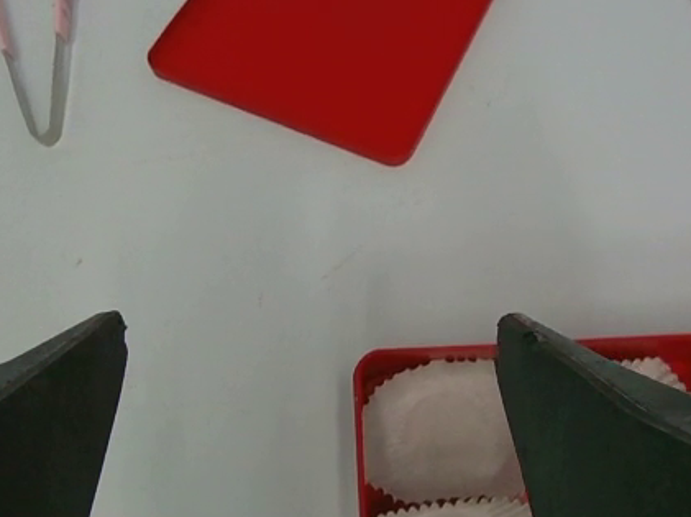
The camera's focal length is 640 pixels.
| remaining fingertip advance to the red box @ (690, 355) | 8.2 cm |
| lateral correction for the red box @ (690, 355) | right |
